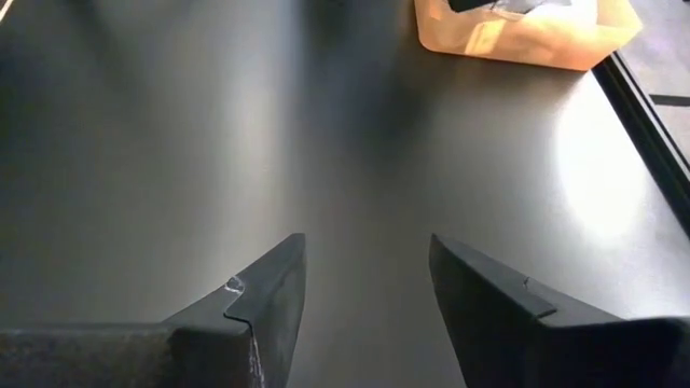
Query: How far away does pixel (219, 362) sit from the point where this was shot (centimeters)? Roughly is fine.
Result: Somewhere near 5 cm.
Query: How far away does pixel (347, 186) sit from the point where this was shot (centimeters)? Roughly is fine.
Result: Somewhere near 33 cm.
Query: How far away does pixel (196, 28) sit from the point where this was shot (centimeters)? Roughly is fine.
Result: Somewhere near 40 cm.
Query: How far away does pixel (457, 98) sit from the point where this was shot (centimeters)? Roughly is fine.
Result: Somewhere near 40 cm.
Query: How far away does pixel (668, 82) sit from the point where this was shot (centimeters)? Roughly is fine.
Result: Somewhere near 188 cm.
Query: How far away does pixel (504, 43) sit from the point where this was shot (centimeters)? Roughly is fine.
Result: Somewhere near 42 cm.
